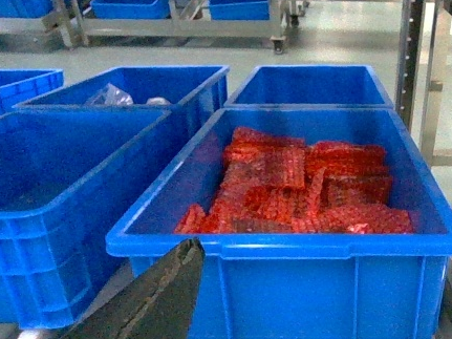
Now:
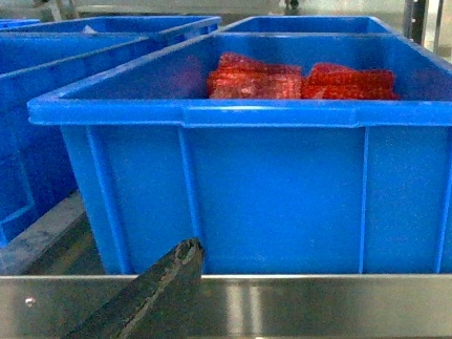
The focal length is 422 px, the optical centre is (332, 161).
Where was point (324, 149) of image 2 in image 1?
[325, 268]
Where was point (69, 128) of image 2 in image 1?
[136, 258]
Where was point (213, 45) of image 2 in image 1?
[228, 120]
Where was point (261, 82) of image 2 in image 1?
[270, 158]
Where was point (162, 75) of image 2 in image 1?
[190, 169]
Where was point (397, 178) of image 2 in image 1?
[381, 287]
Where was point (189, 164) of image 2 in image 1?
[224, 280]
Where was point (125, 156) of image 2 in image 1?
hidden
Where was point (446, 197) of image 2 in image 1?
[418, 300]
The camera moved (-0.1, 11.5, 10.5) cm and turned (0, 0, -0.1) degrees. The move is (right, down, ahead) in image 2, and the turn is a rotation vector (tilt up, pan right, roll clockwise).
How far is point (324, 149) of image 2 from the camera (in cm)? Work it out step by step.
Match in image 1: (325, 268)
Lens distortion: small
Corrected for the turn = (325, 268) rotated by (0, 0, 0.1) degrees = (325, 268)
Disparity in y = 268 - 149 = 119 px
Pixels from centre = 268 - 161 = 107 px
Depth = (focal length * move down - pixels from centre * move ahead) / disparity = (422 * 11.5 - 107 * 10.5) / 119 = (4853 - 1123.5) / 119 = 3729.5 / 119 = 31.3 cm
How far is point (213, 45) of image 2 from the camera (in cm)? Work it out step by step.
Match in image 1: (228, 120)
Lens distortion: small
Corrected for the turn = (228, 120) rotated by (0, 0, 0.1) degrees = (228, 120)
Disparity in y = 120 - 45 = 75 px
Pixels from centre = 120 - 161 = -41 px
Depth = (focal length * move down - pixels from centre * move ahead) / disparity = (422 * 11.5 - (-41) * 10.5) / 75 = (4853 - (-430.5)) / 75 = 5283.5 / 75 = 70.4 cm
